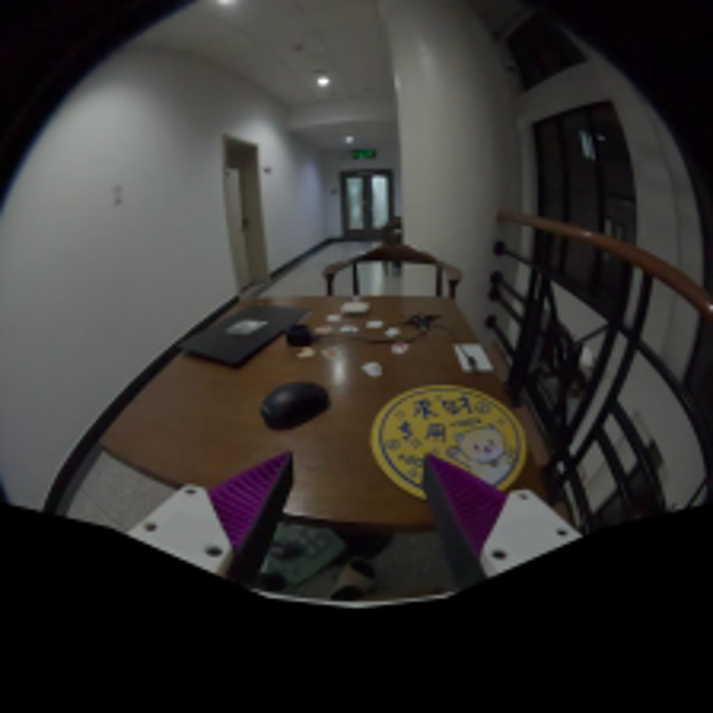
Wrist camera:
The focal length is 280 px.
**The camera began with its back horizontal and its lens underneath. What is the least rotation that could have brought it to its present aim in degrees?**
approximately 60°

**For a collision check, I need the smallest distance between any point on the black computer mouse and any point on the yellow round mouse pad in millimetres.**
approximately 77 millimeters

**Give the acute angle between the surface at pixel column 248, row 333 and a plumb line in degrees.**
approximately 89°

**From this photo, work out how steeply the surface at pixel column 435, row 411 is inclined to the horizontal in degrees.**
approximately 1°

